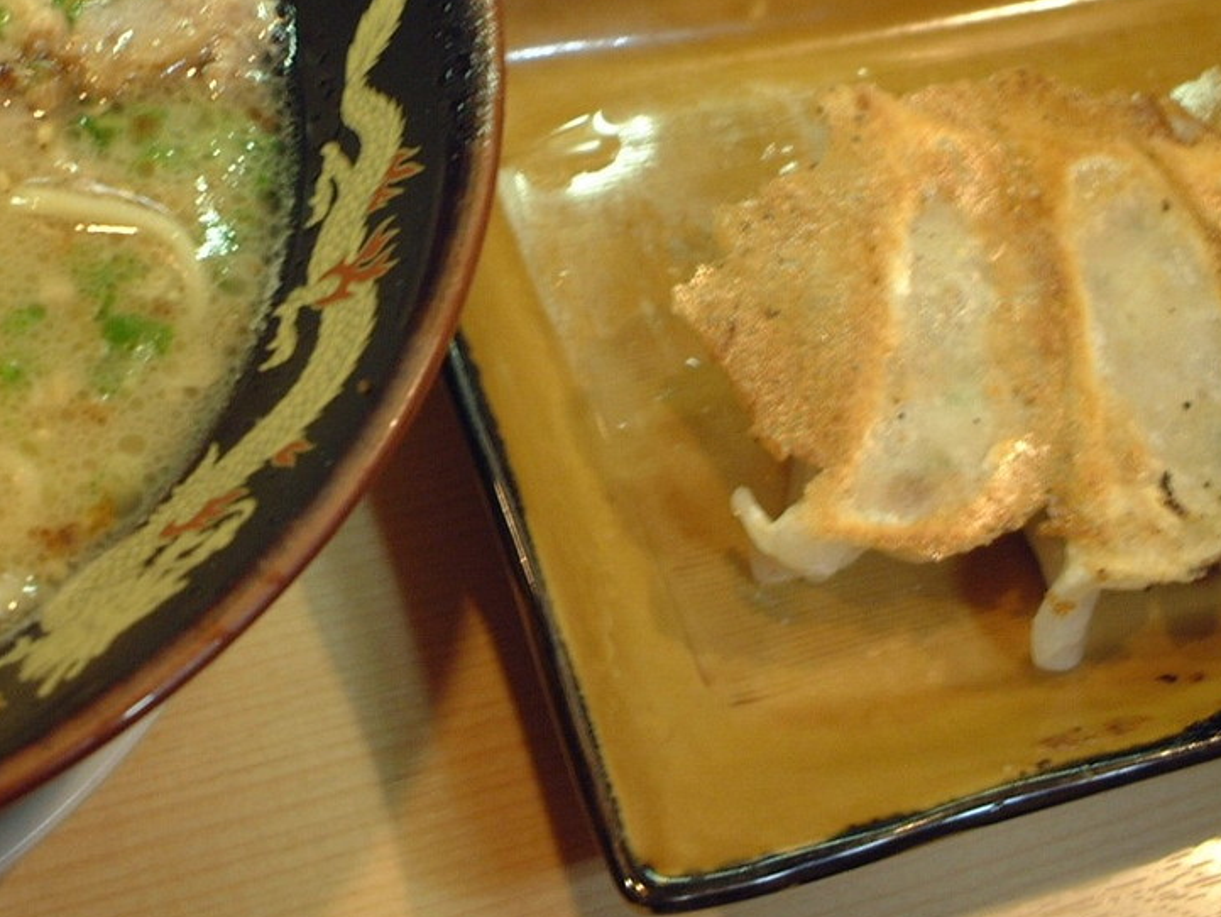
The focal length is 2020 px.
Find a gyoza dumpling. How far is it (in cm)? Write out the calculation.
Position in the image: (1130, 354)
Edge pixels: (1081, 95), (1167, 582)
Size in the image = √((1167 - 1081)² + (582 - 95)²) = 495 px
True size ≈ 7.5 cm
Distance = focal length × true size / size in the image = 2020 × 7.5 / 495 = 30.6 cm
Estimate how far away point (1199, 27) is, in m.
0.38
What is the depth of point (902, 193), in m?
0.32
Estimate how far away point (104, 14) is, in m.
0.30
